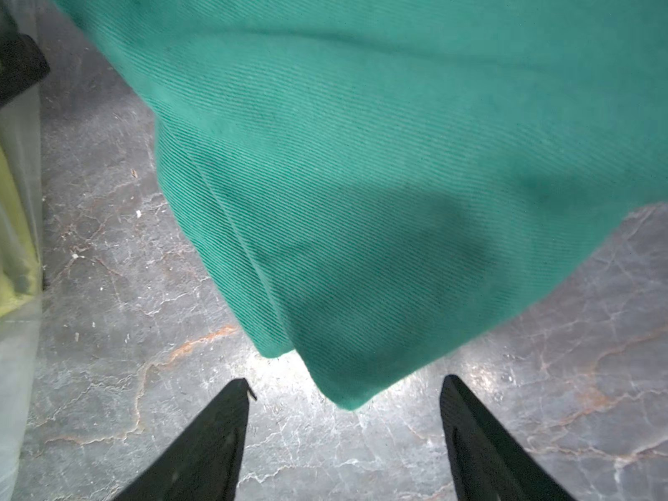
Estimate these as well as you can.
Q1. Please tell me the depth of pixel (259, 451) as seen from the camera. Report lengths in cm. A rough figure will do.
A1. Roughly 18 cm.

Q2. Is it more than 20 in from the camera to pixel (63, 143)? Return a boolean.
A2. false

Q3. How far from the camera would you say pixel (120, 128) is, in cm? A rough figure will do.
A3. That's 19 cm.

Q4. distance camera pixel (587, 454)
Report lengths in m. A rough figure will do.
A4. Looks like 0.13 m.

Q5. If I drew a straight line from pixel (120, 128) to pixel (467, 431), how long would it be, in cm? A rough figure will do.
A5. The distance is about 24 cm.

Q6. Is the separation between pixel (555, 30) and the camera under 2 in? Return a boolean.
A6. false

